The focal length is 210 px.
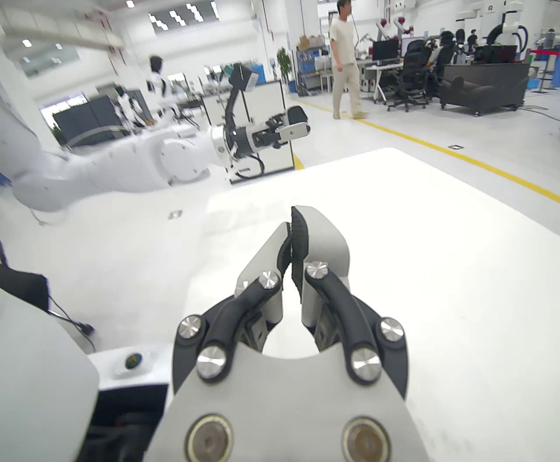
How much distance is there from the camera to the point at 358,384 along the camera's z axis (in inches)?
2.09

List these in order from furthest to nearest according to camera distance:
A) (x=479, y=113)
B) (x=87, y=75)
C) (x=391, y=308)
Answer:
(x=87, y=75)
(x=479, y=113)
(x=391, y=308)

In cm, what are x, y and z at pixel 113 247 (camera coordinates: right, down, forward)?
(-174.3, 26.1, 197.7)

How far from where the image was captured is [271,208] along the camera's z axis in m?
0.529

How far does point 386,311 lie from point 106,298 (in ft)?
6.365

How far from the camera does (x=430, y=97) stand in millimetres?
3804

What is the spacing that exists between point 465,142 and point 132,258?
3.611m

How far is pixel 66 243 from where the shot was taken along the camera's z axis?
7.260 feet

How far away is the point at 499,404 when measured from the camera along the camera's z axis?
16.4cm

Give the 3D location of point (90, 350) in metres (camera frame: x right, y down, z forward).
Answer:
(-1.170, 0.759, 1.107)

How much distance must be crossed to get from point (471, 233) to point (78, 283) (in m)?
2.517

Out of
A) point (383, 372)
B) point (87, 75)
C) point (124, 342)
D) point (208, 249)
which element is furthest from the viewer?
point (87, 75)

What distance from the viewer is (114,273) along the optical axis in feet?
5.415

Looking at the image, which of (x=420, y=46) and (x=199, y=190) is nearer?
(x=199, y=190)

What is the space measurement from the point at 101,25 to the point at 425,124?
7.071 meters

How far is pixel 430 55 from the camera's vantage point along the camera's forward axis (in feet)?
10.744

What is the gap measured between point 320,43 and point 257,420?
20.560ft

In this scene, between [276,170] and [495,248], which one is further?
[276,170]

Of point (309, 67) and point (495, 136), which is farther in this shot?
point (309, 67)

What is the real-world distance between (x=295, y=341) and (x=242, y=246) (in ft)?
0.743

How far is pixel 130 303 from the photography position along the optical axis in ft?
4.471

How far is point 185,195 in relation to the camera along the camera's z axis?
2647mm

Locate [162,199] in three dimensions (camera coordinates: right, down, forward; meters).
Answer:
(-1.663, -0.292, 2.708)
